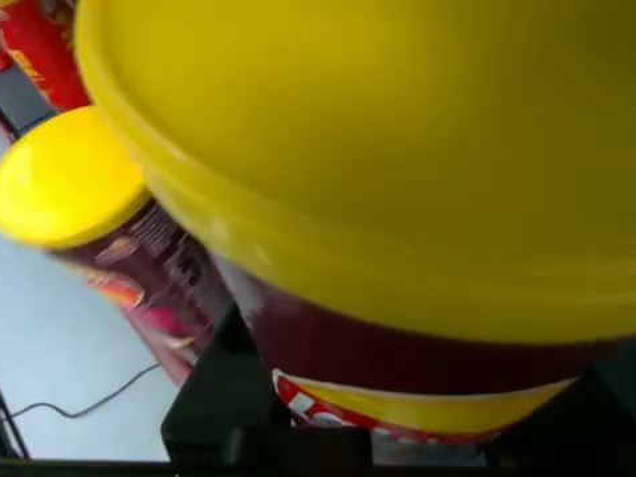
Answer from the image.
Compute the depth of the spot at x=56, y=130 in camera coordinates. Report lengths in cm. Leave out the unit.

18.1

Compare the depth of the spot at x=93, y=257 and the spot at x=31, y=106; which is closer to the camera?

spot at x=93, y=257

Judge whether the spot at x=52, y=211 lies more than 20 centimetres away from the camera. True or false?

False

What distance is there between the spot at x=31, y=106 and the spot at x=58, y=143? Report lengths in cm. Leave out the unit.

47.9

Quick one: depth of the spot at x=66, y=233? Report lengths in cm. Leave out the unit.

15.5

